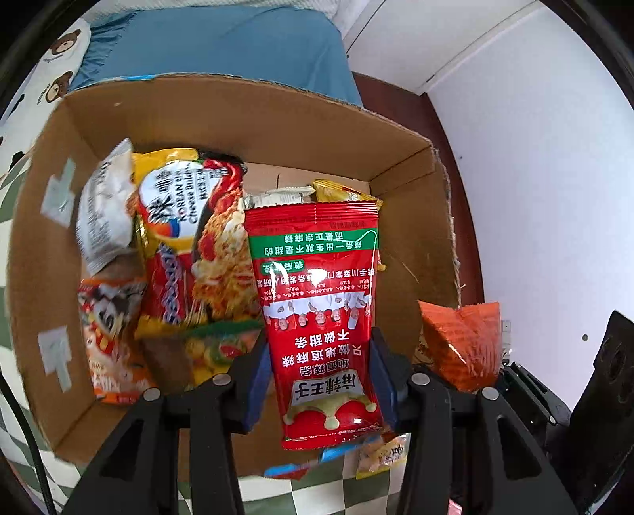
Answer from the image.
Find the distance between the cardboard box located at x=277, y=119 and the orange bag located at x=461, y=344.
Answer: 20.2cm
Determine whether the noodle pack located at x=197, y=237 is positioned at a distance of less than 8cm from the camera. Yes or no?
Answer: no
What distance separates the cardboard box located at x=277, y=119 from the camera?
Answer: 16.3cm
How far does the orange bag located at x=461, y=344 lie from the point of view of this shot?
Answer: 11.7cm
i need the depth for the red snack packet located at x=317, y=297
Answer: 9.9cm
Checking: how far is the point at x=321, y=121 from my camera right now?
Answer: 17.0cm
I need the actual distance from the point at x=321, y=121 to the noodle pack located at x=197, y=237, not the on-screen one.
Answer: 13.2cm
